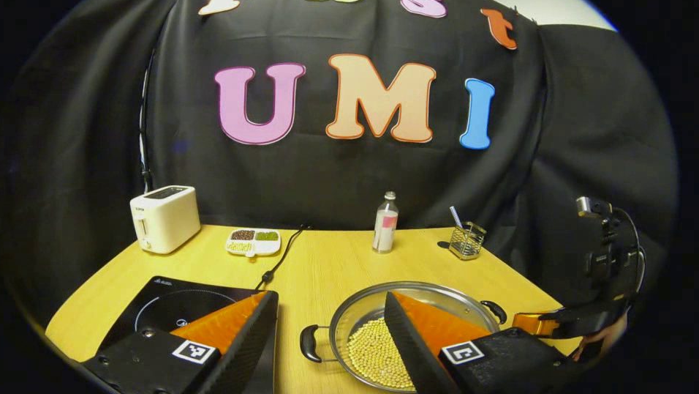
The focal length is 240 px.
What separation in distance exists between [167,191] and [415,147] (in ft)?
2.513

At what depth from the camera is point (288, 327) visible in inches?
12.71

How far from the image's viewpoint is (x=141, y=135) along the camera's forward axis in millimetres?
557

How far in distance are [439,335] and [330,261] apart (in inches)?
19.18

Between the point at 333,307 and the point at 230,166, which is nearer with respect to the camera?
the point at 333,307

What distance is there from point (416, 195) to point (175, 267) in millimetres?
741

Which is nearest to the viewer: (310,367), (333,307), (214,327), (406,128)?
(214,327)

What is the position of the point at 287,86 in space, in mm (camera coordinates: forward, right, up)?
(603, -178, 373)

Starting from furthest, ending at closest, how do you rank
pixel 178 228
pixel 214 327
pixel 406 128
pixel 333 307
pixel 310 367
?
pixel 406 128 → pixel 178 228 → pixel 333 307 → pixel 310 367 → pixel 214 327

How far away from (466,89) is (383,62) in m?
0.292

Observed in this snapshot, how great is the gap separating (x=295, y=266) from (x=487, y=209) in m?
0.700

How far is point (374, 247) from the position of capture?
62.4 cm

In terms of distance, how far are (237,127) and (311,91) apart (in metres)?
0.260

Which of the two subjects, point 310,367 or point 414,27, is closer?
point 310,367

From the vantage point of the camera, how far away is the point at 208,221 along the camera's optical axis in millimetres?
728

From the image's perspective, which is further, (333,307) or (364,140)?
(364,140)

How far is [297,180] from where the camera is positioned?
2.349 feet

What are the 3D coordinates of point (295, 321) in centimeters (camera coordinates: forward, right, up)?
(33.9, -8.8, -24.3)

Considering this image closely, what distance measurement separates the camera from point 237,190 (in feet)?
2.345

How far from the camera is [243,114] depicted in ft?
2.051

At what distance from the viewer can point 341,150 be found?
0.686 meters

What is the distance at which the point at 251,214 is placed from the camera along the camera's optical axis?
2.430 feet

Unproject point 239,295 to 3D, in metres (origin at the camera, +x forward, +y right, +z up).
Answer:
(0.325, -0.179, -0.188)
